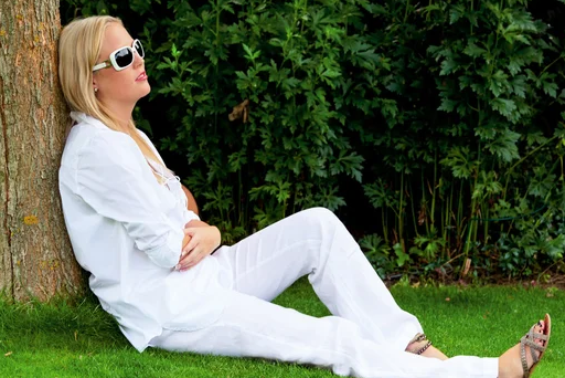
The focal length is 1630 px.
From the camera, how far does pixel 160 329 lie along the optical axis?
6483mm

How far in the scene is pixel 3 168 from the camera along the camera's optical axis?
676cm

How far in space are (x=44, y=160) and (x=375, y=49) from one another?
152 inches

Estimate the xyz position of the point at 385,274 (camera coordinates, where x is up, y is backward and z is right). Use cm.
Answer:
(-55, -1043, 66)

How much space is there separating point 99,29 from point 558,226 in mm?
4838

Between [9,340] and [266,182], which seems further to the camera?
[266,182]

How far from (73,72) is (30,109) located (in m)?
0.24

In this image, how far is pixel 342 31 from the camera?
953 centimetres

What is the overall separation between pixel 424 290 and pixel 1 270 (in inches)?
146

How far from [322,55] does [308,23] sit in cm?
22

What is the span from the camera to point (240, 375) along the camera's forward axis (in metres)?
6.34

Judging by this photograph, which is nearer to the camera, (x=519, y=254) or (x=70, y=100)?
(x=70, y=100)

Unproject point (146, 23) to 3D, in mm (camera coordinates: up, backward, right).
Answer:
(1014, -9991, -837)

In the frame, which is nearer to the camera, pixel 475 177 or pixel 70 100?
pixel 70 100

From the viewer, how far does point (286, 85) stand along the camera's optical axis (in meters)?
9.14

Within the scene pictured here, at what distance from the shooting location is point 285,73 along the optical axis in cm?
917

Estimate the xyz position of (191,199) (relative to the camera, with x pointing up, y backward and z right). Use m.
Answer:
(-0.05, -8.05, -0.45)

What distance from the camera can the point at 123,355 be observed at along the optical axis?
21.4ft

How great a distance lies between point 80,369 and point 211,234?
851 mm

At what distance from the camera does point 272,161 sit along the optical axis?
9618mm

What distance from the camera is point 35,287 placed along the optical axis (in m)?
6.88
